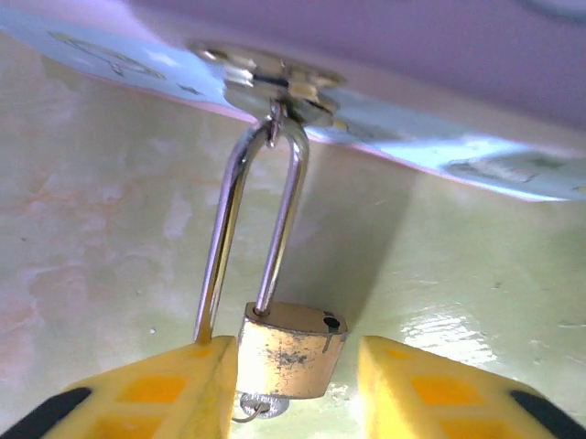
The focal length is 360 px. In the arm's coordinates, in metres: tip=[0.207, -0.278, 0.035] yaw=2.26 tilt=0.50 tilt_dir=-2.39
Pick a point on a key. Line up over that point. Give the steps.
Key: pixel (256, 404)
Where the gripper would land: (297, 328)
Offset right in the picture ≈ -0.015 m
Offset up in the picture ≈ -0.032 m
Picture right, in the arm's axes = (cos(yaw), sin(yaw)) = (cos(2.26), sin(2.26)) = (-0.636, 0.772)
Picture up, in the arm's axes = (-sin(yaw), cos(yaw)) = (-0.772, -0.636)
Move = offset right × picture right + offset up × picture up = -0.015 × (-0.636, 0.772) + (-0.032) × (-0.772, -0.636) = (0.034, 0.009) m
Target = tip + move = (0.207, -0.278) + (0.034, 0.009) = (0.241, -0.269) m
Distance to move = √(0.034² + 0.009²) = 0.035 m
Lined up already (within 0.02 m)? 0.035 ≥ 0.02, so no
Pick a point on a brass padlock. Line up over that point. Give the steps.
Brass padlock: pixel (288, 349)
Where the gripper would land: (297, 328)
Offset right in the picture ≈ -0.002 m
Offset up in the picture ≈ -0.006 m
Picture right, in the arm's axes = (cos(yaw), sin(yaw)) = (cos(2.26), sin(2.26)) = (-0.636, 0.772)
Picture up, in the arm's axes = (-sin(yaw), cos(yaw)) = (-0.772, -0.636)
Move = offset right × picture right + offset up × picture up = -0.002 × (-0.636, 0.772) + (-0.006) × (-0.772, -0.636) = (0.006, 0.002) m
Target = tip + move = (0.207, -0.278) + (0.006, 0.002) = (0.213, -0.276) m
Distance to move = √(0.006² + 0.002²) = 0.006 m
Lined up already (within 0.02 m)? 0.006 < 0.02, so yes
